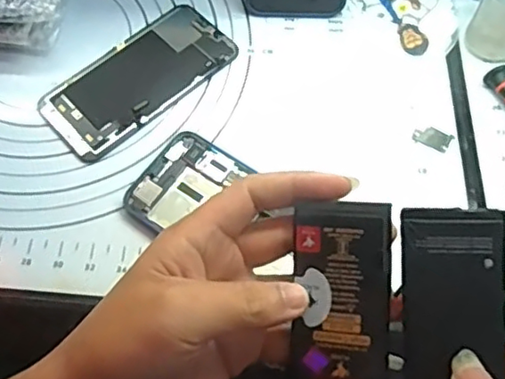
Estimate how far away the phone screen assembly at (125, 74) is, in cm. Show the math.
Opposite edges: (58, 137), (214, 25)
Real size: about 14.0 cm
Size in the image = sqrt((214 - 58)^2 + (137 - 25)^2) = 192 px
Focal length: about 600 px
Distance = focal length * real size / size in the image = 600 * 14.0 / 192 = 43.8 cm
